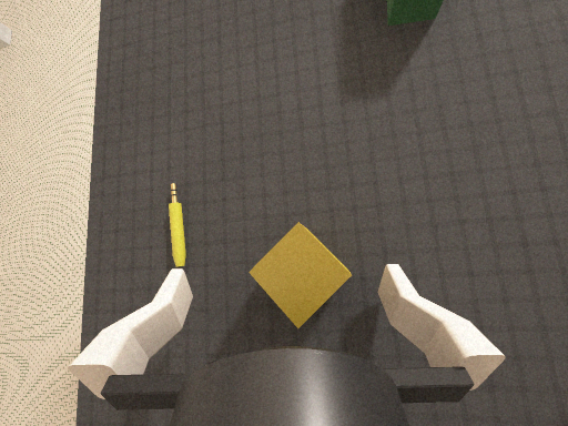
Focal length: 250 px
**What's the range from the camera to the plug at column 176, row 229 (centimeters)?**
15.9 cm

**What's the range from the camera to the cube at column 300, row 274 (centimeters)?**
11.4 cm

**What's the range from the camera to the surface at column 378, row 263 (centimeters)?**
13.9 cm

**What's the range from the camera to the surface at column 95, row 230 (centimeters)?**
18.0 cm

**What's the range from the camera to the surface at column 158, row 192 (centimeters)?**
17.4 cm

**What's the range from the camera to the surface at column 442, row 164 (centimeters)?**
14.0 cm

